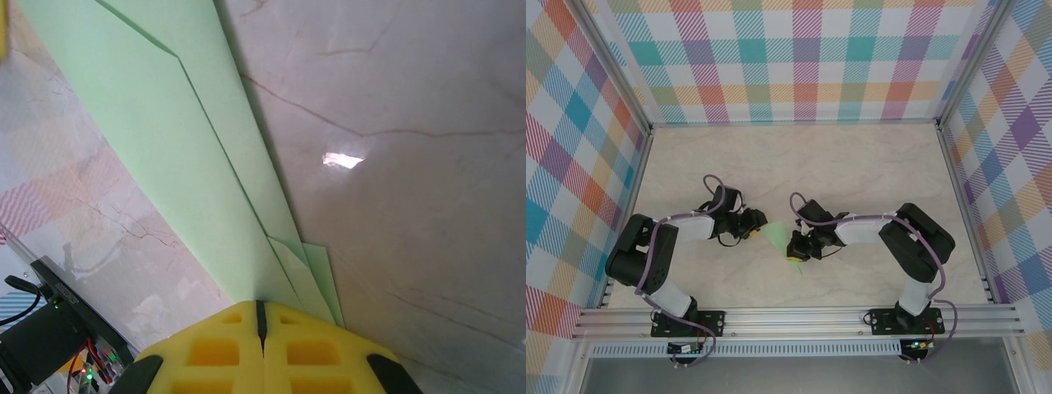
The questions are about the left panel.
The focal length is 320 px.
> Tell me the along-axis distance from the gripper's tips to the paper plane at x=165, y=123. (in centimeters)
1.0 centimeters
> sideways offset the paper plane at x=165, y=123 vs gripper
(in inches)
1.0 inches left
